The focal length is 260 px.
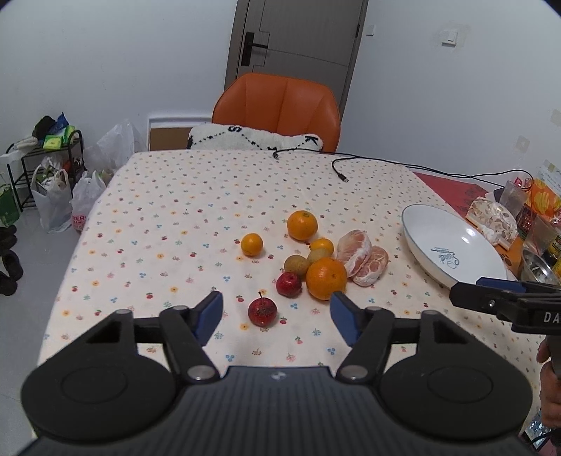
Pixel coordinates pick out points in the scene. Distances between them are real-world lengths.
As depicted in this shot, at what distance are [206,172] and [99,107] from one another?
59.87 inches

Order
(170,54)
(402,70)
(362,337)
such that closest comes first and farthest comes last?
(362,337) < (402,70) < (170,54)

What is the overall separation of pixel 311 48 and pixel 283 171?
4.868ft

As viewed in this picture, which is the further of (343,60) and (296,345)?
(343,60)

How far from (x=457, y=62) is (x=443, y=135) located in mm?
391

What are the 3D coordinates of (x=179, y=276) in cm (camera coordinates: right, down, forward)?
(-10.2, 4.4, 25.3)

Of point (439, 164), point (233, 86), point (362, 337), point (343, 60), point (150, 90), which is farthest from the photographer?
point (343, 60)

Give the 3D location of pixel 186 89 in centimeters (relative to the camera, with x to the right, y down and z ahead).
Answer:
(-59.1, -93.0, 141.5)

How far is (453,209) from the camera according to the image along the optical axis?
0.532m

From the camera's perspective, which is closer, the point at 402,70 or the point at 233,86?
the point at 233,86

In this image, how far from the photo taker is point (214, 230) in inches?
12.61

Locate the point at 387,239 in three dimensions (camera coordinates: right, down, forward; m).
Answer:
(0.164, 0.007, 0.372)

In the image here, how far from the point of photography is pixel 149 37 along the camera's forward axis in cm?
111.1

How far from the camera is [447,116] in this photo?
3.077 feet

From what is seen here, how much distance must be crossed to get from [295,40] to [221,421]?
1.872m

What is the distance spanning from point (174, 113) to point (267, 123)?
913 mm

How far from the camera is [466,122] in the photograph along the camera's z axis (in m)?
0.845

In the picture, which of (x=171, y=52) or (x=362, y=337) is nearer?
(x=362, y=337)

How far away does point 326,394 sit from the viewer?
0.051 m

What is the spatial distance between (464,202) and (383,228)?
42.1cm

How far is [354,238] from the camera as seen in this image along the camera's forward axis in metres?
0.315

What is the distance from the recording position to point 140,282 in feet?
0.769

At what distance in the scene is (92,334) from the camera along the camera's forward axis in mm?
68
